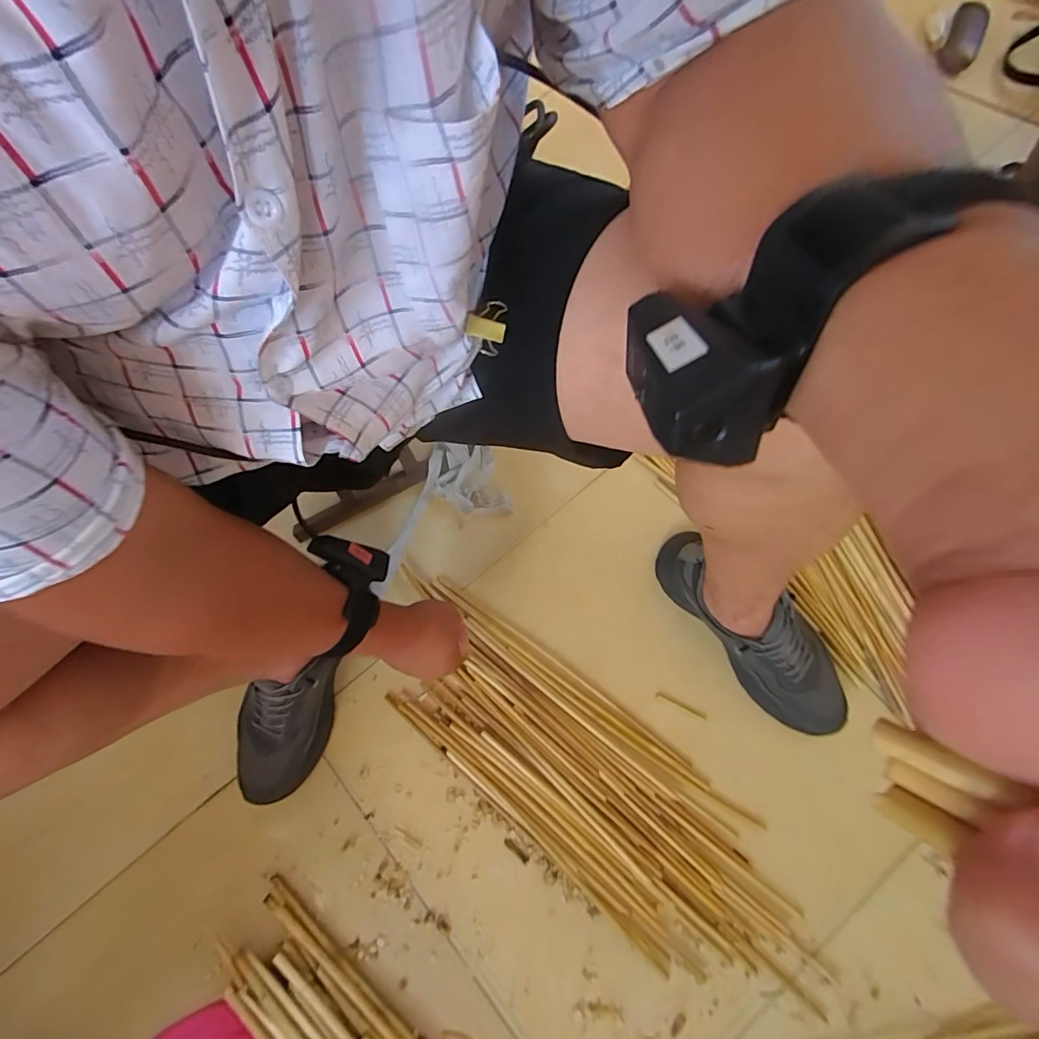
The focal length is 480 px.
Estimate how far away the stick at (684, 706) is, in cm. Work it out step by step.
Endpoints: (655, 692), (707, 718)
True span ≈ 7.5 cm
Apparent span = √((707 - 655)² + (718 - 692)²) = 58 px
Depth = focal length · true span / apparent span = 480 · 7.5 / 58 = 62.1 cm
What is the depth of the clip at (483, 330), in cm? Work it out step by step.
Endpoints: (488, 297), (488, 356)
True span ≈ 3.8 cm
Apparent span = 356 - 297 = 59 px
Depth = focal length · true span / apparent span = 480 · 3.8 / 59 = 30.9 cm
